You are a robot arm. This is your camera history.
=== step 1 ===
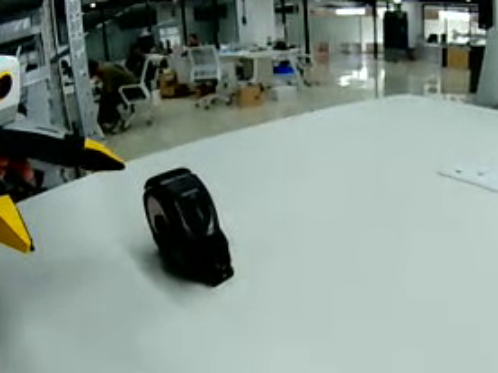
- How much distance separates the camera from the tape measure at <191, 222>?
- 1.0 feet
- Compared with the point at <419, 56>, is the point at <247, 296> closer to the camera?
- yes
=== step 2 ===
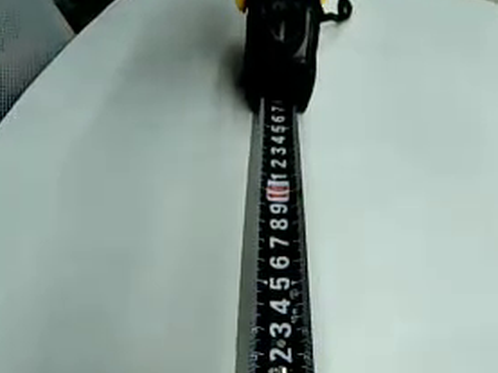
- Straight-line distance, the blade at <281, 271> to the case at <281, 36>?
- 0.5 feet
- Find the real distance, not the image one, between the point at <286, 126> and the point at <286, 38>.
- 0.2 feet
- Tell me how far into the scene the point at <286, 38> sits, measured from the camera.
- 0.7 feet
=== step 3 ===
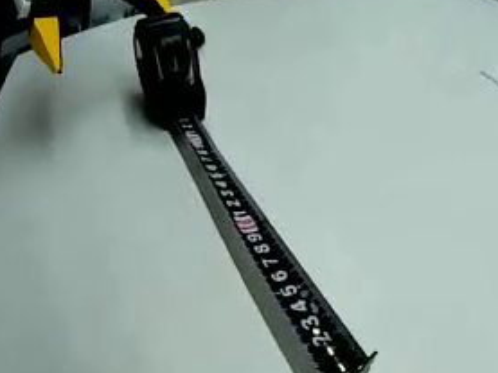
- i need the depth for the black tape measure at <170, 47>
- 0.9 feet
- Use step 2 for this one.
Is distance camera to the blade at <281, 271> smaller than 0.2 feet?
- no
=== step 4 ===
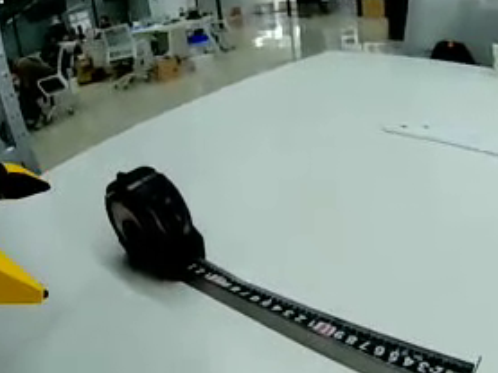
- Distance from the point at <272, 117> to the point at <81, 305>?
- 1.5 feet
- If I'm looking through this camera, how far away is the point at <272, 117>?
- 2.1 feet
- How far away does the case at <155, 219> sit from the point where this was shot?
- 1.0 feet
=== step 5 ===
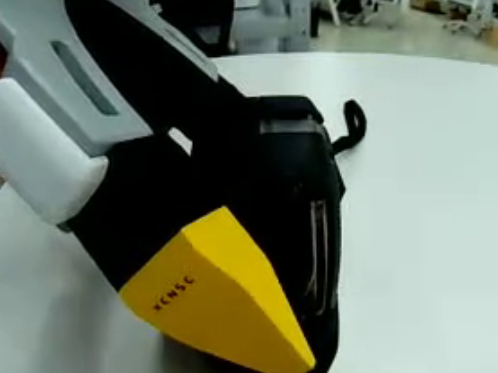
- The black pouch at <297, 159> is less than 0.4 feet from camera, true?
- yes
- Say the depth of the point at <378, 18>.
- 11.8 feet
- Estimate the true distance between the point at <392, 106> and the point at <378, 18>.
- 12.8 feet
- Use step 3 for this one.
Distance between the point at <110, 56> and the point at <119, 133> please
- 0.7 feet
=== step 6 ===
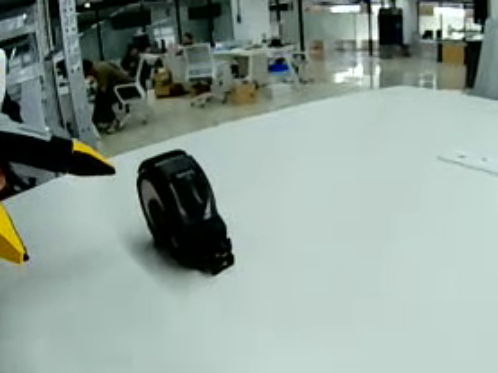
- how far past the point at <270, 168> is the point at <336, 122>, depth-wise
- 0.7 feet
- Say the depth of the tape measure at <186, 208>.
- 1.0 feet
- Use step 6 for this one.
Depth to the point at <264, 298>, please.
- 0.8 feet
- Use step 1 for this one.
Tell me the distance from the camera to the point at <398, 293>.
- 0.9 feet
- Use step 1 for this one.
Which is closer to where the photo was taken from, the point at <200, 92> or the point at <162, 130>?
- the point at <162, 130>
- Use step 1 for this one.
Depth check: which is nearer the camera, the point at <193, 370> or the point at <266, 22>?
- the point at <193, 370>
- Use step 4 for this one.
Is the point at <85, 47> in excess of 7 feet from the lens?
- yes
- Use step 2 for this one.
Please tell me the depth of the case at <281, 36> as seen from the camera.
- 0.7 feet
